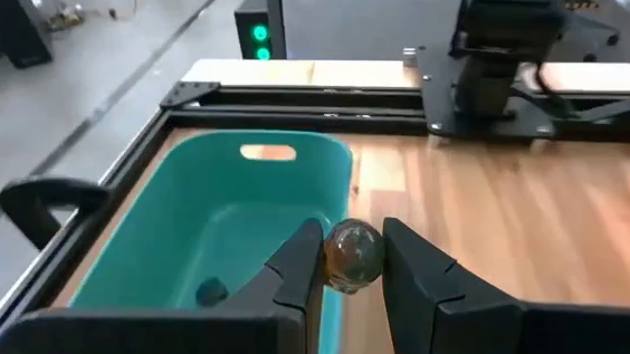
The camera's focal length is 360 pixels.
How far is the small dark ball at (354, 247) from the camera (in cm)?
10.8
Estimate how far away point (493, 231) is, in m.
0.31
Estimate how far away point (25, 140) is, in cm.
204.9
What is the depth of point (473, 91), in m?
0.38
